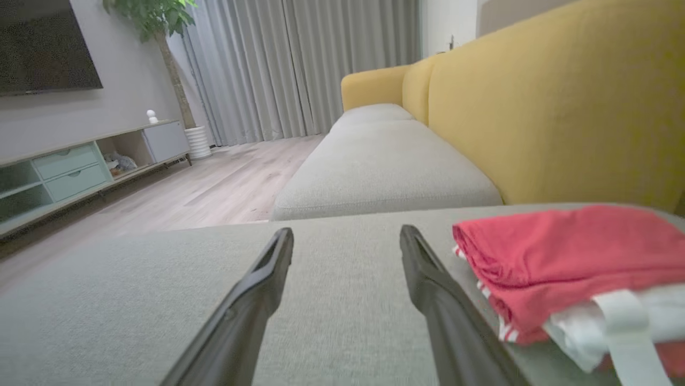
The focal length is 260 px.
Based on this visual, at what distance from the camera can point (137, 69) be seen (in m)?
2.62

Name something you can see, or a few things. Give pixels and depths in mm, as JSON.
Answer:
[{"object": "low cabinet", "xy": [80, 160], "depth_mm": 1760}, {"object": "garment", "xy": [567, 268], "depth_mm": 194}]

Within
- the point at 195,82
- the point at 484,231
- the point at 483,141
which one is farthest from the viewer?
the point at 195,82

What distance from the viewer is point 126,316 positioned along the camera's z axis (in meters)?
0.28

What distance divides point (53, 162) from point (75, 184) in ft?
0.60

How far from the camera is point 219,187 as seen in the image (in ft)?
6.56

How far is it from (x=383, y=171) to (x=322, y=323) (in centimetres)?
49.0

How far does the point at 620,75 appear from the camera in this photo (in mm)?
397

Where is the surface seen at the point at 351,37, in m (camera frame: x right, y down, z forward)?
(0.102, -2.126, 3.148)

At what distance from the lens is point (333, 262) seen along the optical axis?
12.43 inches

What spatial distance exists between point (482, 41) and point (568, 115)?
20.25 inches

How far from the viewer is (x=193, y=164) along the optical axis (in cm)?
292.0

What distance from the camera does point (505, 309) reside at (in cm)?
19.5

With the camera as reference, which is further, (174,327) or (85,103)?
(85,103)

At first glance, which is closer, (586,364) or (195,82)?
(586,364)

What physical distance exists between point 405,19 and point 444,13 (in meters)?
1.22

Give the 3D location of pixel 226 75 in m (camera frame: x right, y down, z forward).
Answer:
(-1.526, -1.824, 3.427)

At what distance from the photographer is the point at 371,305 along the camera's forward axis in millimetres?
248
